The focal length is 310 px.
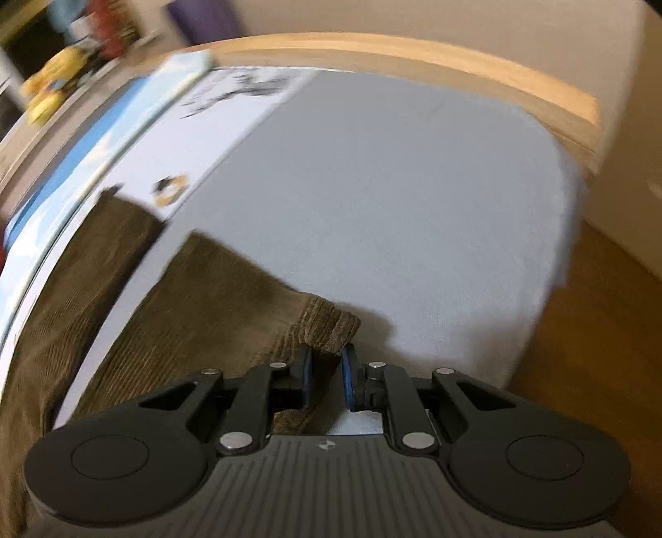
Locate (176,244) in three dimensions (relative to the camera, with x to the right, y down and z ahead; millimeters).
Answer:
(-172, -40, 316)

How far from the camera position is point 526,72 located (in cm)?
24.1

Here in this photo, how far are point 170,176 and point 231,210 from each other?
16.5cm

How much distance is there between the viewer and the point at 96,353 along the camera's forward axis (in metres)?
0.283

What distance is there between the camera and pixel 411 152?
0.277 meters

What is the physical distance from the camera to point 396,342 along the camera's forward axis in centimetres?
20.5

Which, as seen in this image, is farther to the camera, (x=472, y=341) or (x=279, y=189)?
(x=279, y=189)

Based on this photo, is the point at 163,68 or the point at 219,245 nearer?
the point at 219,245

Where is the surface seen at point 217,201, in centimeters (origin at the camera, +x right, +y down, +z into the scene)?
(-12.7, -8.8, 32.6)

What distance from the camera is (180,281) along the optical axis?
0.268 metres

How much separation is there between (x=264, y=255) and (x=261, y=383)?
199 mm

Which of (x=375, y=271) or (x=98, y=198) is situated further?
(x=98, y=198)

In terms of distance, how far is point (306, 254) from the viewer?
259 millimetres

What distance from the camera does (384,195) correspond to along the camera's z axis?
10.33 inches

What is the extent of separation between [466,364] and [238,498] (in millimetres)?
180

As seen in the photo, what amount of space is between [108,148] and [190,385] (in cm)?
75.9

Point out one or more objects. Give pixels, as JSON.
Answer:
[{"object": "leg cuff", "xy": [331, 327]}]

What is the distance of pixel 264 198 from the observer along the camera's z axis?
11.97 inches
